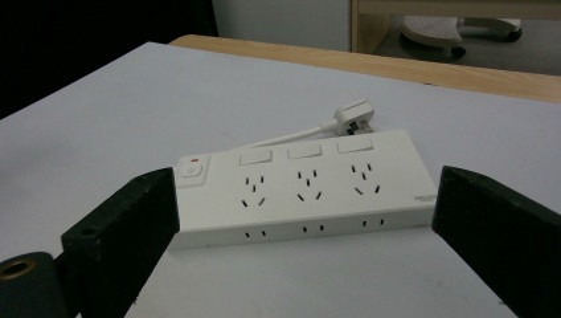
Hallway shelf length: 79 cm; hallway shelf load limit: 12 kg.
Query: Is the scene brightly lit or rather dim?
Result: Rather dim
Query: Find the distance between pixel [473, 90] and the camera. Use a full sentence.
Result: The depth of pixel [473, 90] is 0.342 m.
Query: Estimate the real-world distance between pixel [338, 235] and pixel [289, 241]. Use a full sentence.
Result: Pixel [338, 235] and pixel [289, 241] are 0.038 m apart.
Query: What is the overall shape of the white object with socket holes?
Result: Long and rectangular
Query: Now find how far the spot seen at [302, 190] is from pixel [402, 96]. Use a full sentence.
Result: The distance separating pixel [402, 96] and the spot seen at [302, 190] is roughly 0.195 m.
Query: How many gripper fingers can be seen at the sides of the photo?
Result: There are two gripper fingers.
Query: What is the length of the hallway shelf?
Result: The hallway shelf is 79 cm long.
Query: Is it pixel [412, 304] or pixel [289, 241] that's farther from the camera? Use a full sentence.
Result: Given pixel [412, 304] and pixel [289, 241], the farther one from the lens is pixel [289, 241].
